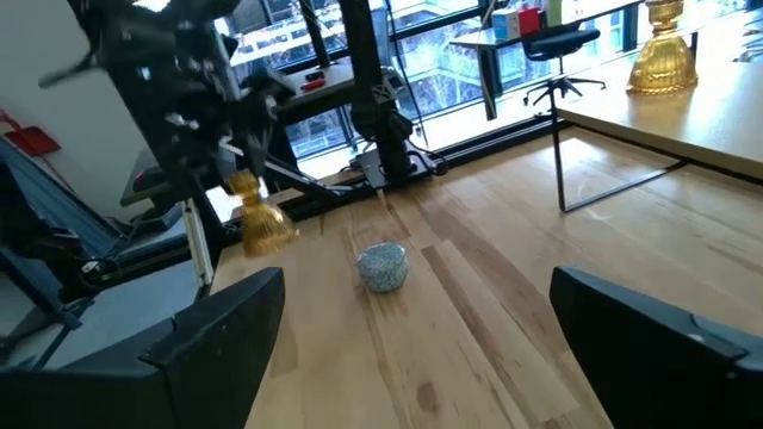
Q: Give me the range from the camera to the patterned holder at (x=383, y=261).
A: 0.47 m.
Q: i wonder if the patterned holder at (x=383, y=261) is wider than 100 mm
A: No.
